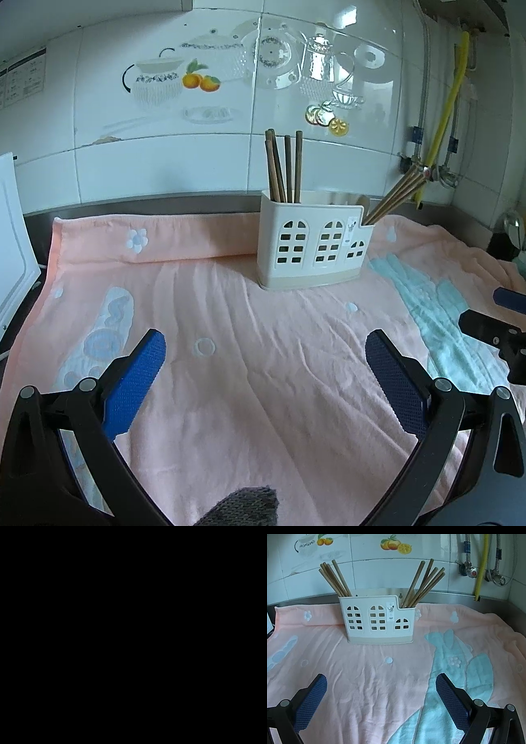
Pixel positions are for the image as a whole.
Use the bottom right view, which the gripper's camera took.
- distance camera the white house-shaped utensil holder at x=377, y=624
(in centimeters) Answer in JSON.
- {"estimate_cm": 34.3}
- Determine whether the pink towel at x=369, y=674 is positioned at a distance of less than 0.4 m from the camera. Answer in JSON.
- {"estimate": true}
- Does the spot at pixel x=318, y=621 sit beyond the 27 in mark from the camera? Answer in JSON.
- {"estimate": false}
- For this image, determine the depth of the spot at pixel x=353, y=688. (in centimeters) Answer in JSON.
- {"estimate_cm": 25.6}
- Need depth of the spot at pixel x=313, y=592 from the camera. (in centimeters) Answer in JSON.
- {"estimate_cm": 43.5}
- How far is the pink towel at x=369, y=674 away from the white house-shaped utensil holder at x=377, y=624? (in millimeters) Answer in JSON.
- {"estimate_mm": 130}
